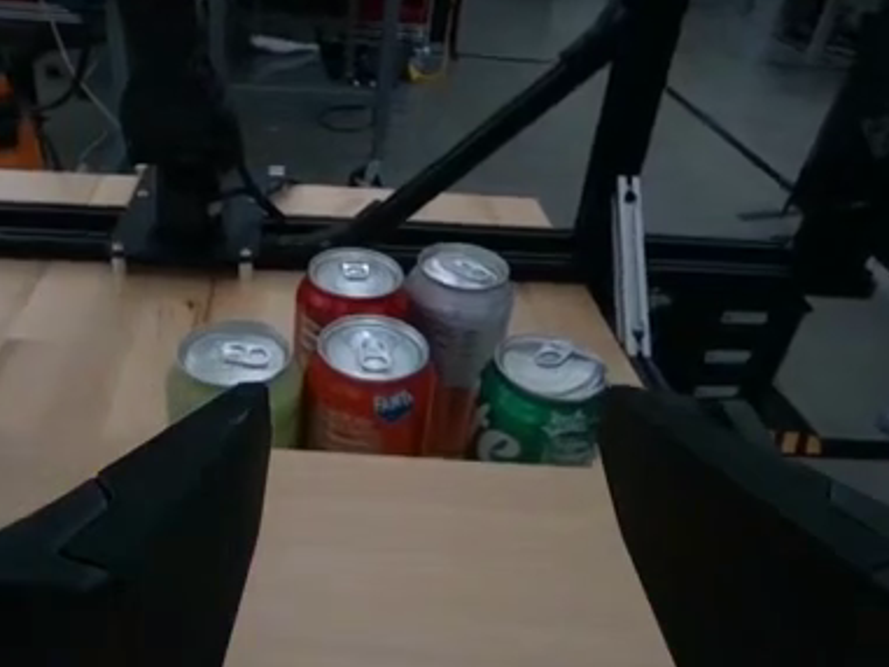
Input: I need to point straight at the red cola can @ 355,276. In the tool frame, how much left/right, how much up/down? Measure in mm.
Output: 21 mm to the left, 82 mm down
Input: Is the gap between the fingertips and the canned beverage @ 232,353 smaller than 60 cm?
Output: yes
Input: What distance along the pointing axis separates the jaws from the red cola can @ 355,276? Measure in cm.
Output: around 30.5 cm
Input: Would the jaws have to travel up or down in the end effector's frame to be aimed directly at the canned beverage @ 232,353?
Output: down
